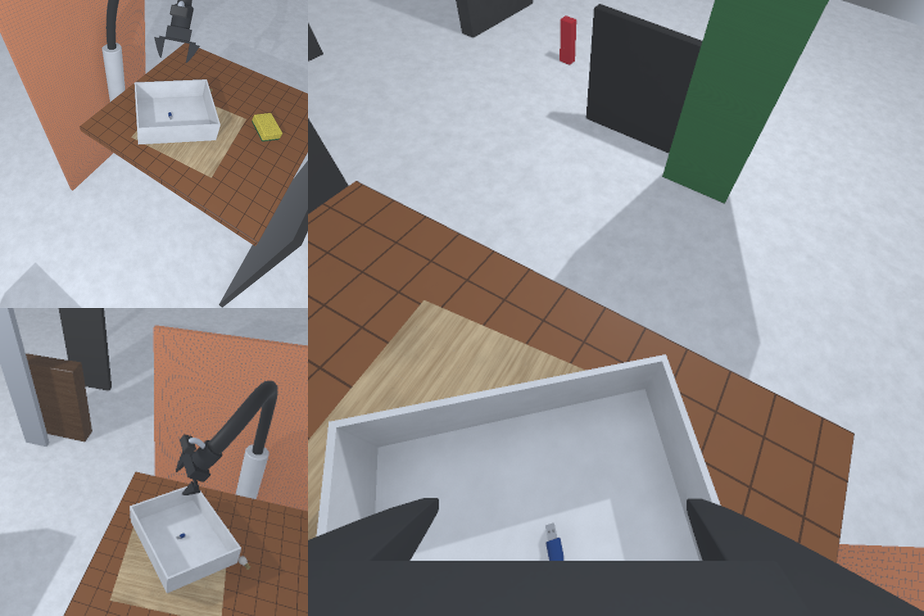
How far does the spot at pixel (439, 342) sit from the plug seen at (554, 544)? Answer: 23.4 cm
Along the viewing direction, how far away is the bin seen at (531, 469)? Answer: 34.9 cm
Is the spot at pixel (628, 325) at less than 20 cm from the camera? Write 1 for yes and 0 for no. Answer: 0
What is the depth value of the plug seen at (554, 544)? Answer: 31.1 cm
How far into the scene is the spot at pixel (471, 464), counting from the camera? Answer: 34.4 cm
